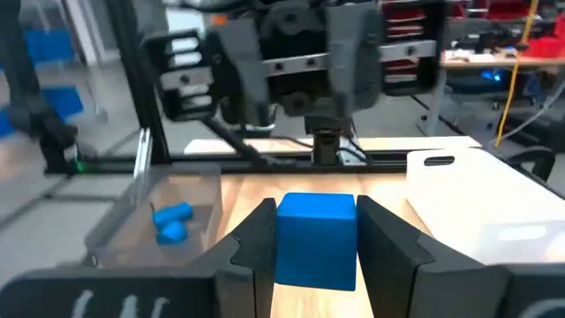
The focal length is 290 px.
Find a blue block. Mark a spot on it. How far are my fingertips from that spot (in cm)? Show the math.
Where the fingertips would meet: pixel (311, 208), depth ≈ 10.9 cm
Blue block: pixel (316, 216), depth ≈ 10.3 cm
Forward = object depth - fingertip depth = 10.3 - 10.9 = -0.6 cm
Right of the fingertips ≈ 0.1 cm
Down from the fingertips ≈ 0.2 cm
Total distance = √(forward² + right² + down²) = √((-0.6)² + 0.1² + 0.2²) = 0.6 cm
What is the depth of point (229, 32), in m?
0.154
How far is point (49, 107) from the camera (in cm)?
59.2
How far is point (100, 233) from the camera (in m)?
0.357
